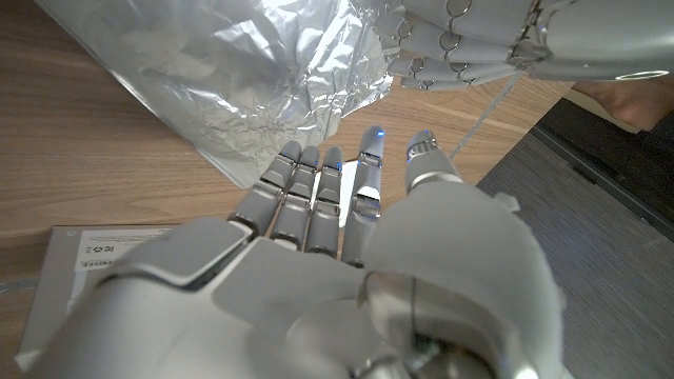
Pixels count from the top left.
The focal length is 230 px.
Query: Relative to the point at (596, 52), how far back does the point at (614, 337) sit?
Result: approximately 1.12 metres
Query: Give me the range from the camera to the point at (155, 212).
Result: approximately 0.24 metres
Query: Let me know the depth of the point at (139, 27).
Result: approximately 0.14 metres
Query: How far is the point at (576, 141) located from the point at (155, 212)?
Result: approximately 1.92 metres
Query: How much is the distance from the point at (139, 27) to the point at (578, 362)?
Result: approximately 2.10 metres
